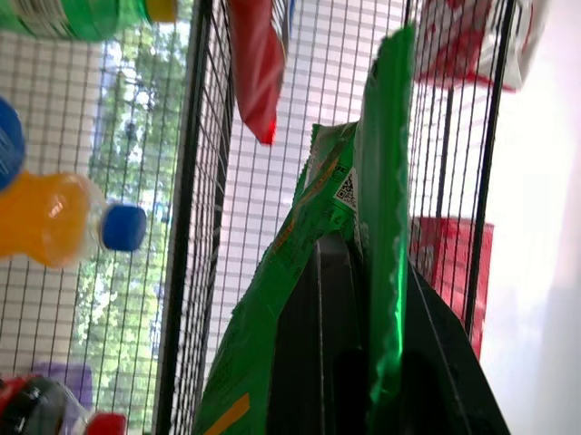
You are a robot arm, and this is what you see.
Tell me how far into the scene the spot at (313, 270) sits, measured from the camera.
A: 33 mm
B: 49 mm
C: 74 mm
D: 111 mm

C

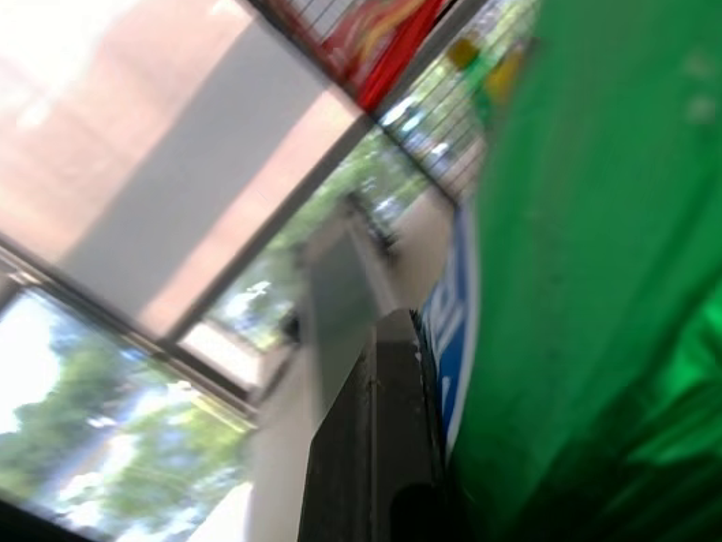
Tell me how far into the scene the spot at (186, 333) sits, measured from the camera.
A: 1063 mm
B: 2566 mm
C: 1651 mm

A

